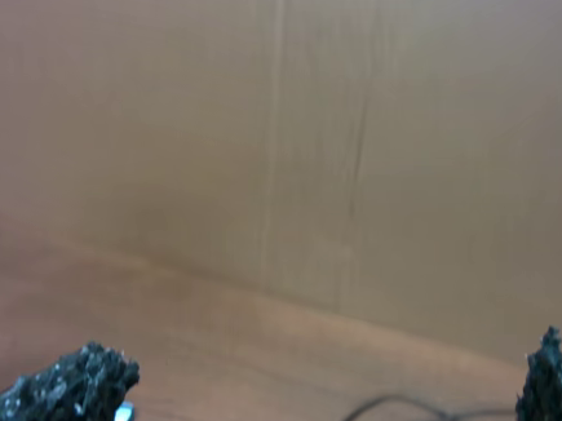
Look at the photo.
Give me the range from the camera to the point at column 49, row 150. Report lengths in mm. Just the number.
854
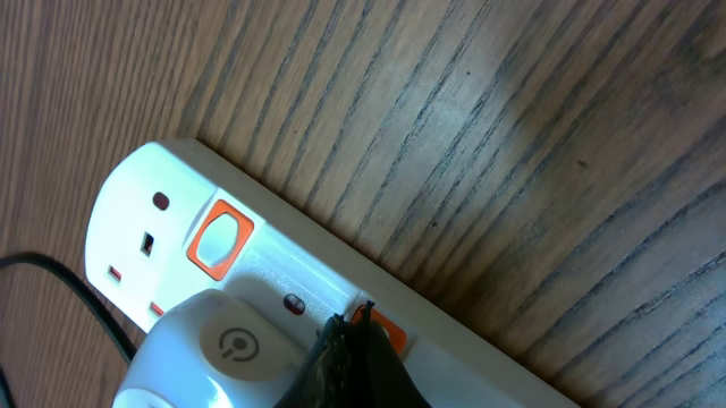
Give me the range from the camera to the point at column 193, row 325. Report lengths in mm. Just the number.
85
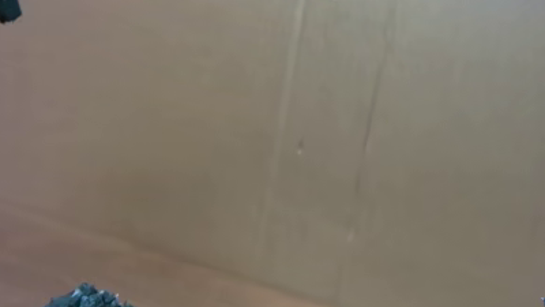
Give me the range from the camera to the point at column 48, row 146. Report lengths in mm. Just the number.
898
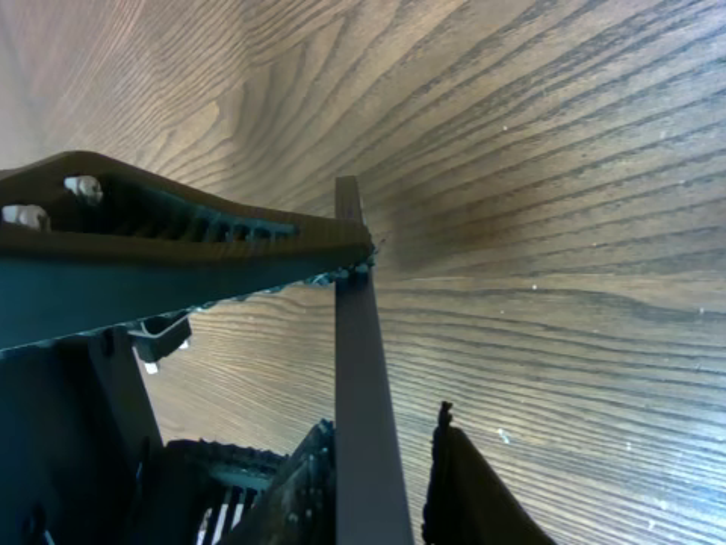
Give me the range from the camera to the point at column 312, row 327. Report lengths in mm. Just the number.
304
